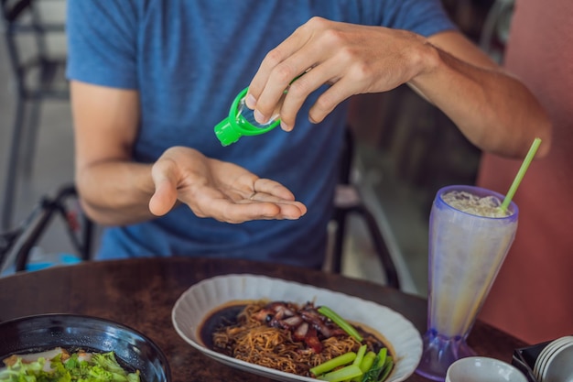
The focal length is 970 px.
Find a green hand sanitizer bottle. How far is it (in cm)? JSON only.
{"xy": [245, 119], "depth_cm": 95.8}
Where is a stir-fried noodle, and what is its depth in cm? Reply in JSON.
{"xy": [279, 343], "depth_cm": 92.9}
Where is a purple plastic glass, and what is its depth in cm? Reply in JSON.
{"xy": [459, 276], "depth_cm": 93.4}
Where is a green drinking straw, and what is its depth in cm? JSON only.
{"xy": [521, 174], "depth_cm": 90.5}
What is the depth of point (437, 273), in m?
0.953
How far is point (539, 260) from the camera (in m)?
1.226
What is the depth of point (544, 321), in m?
1.210
